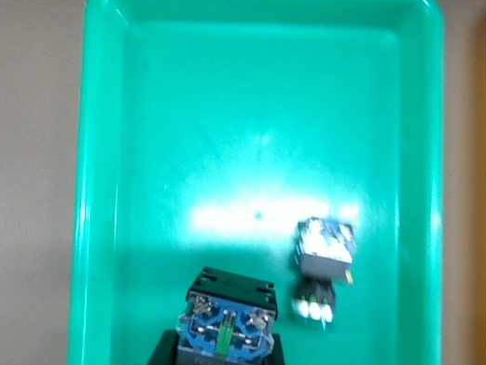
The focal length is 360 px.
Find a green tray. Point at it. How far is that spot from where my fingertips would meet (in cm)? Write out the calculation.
Where the fingertips would meet: pixel (223, 354), depth: about 16.4 cm
Green tray: pixel (240, 118), depth: about 27.2 cm
Ahead = object depth - fingertip depth = 27.2 - 16.4 = 10.8 cm
Right of the fingertips: about 0.5 cm
Down from the fingertips: about -13.8 cm
Distance = sqrt(ahead^2 + right^2 + down^2) = sqrt(10.8^2 + 0.5^2 + (-13.8)^2) = 17.5 cm
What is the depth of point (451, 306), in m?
0.27
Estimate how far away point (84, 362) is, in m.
0.24
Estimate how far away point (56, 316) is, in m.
0.26
